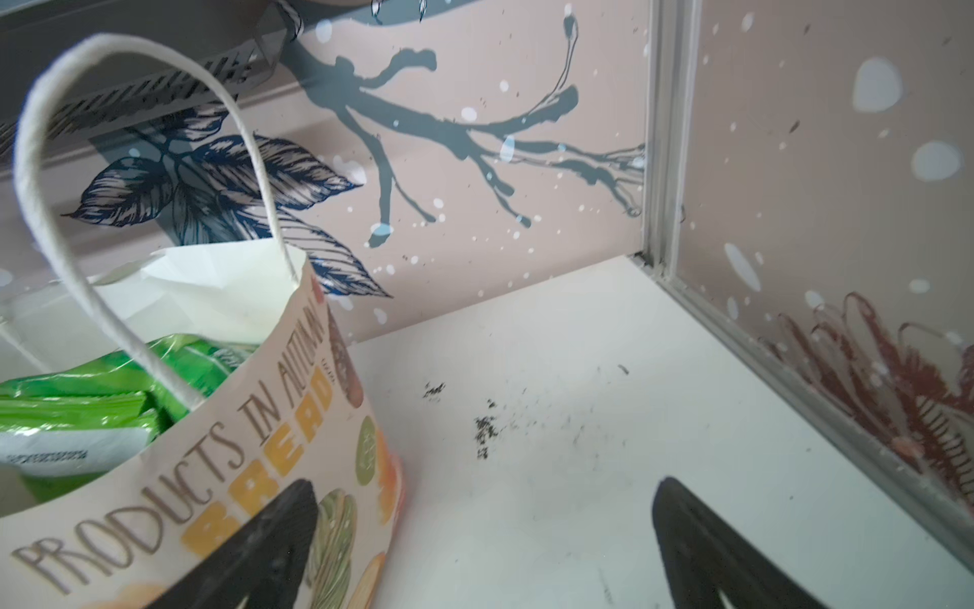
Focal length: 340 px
<question>If the robot shifts sideways to the camera's right, does it go toward or away from the green packet at column 204, row 360?</question>
<answer>away from</answer>
<question>To slide the bag at column 99, row 548 away from the centre of the photo, which side of it should you push on, left or right?</question>
<answer>right</answer>
